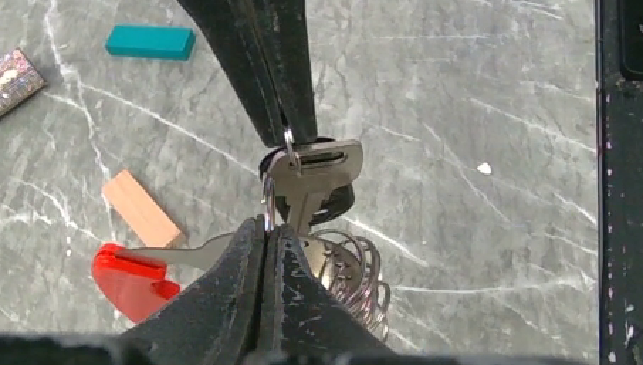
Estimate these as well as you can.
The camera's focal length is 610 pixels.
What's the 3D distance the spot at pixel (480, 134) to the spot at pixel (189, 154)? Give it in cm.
21.8 centimeters.

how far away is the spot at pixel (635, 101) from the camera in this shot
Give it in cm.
43.3 centimeters.

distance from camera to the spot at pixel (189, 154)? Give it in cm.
47.1 centimeters.

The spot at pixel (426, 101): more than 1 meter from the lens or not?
No.

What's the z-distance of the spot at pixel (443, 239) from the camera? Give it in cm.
41.0 centimeters.

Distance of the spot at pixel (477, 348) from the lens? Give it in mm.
375 millimeters.

